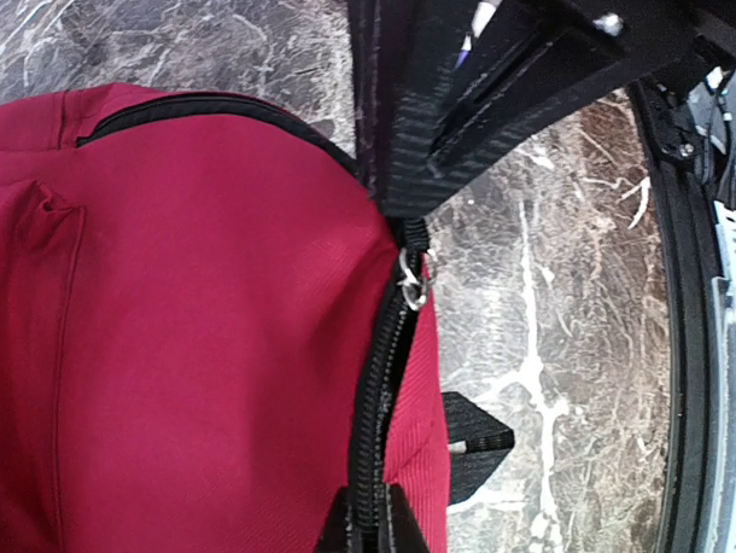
Input: The surface at (671, 379) vs the surface at (393, 263): how much deeper into the scene is the first?
Output: 0.107 m.
Input: Find the distance between the surface at (244, 412) and the camera.
Output: 0.127 m.
Input: Which object has the greater depth, the surface at (260, 443) or the surface at (420, 542)?
Output: The surface at (260, 443).
Input: Find which of the surface at (397, 60) and the surface at (273, 395) lies farther from the camera.
Output: The surface at (273, 395).
